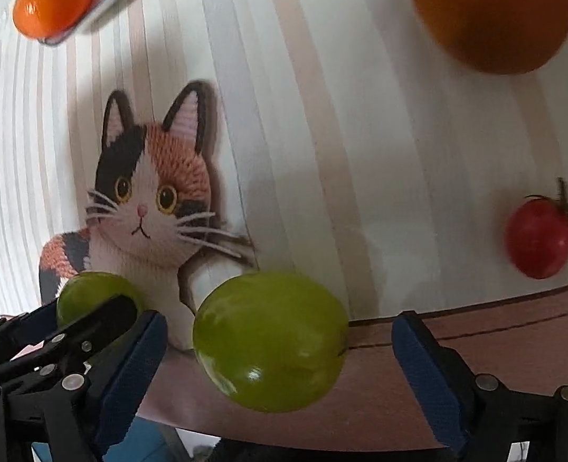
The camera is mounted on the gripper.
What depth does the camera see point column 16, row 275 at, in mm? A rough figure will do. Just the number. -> 294
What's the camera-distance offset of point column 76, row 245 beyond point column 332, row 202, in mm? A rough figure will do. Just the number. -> 83
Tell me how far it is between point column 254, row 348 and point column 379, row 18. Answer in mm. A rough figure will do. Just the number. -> 133
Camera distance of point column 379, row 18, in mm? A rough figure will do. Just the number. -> 109
